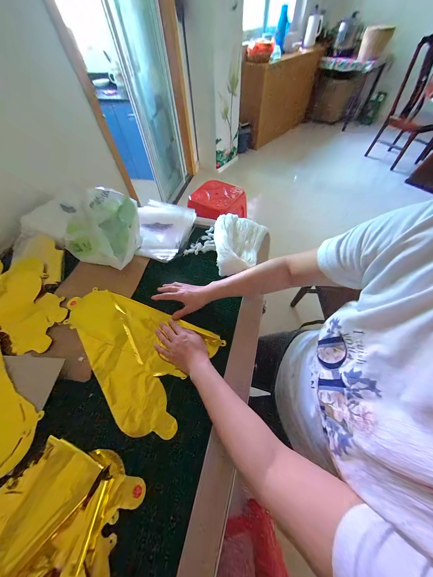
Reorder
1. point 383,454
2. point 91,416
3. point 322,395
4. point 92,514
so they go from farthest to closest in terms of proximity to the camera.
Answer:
1. point 91,416
2. point 92,514
3. point 322,395
4. point 383,454

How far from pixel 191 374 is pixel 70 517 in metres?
0.273

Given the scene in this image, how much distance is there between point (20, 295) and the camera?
54.4cm

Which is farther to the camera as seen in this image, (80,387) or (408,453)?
(80,387)

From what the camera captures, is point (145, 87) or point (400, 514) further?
point (145, 87)

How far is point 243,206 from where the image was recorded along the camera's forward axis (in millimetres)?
1250

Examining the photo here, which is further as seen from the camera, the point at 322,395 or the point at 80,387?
the point at 80,387

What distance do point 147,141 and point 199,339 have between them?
8.045ft

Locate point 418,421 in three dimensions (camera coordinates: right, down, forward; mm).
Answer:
(183, 121, 167)

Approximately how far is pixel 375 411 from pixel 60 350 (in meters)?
0.609

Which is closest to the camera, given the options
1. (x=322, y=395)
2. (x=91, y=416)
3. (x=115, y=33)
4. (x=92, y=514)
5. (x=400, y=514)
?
(x=400, y=514)

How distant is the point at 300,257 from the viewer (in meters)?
0.413

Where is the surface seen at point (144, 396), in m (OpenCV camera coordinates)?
(-0.155, 0.233, 0.398)

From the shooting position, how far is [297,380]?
41.0 cm

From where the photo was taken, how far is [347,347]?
10.16 inches

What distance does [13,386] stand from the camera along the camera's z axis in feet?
1.311

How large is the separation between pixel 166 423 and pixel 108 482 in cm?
12.2

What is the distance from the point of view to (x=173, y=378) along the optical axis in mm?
417

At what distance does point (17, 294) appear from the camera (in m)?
0.546

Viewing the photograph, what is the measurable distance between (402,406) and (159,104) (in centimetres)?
274.6

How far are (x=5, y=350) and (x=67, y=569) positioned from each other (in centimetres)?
44.1

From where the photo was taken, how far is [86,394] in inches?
16.11

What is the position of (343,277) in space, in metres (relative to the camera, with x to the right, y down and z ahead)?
(0.202, -0.017, 0.295)
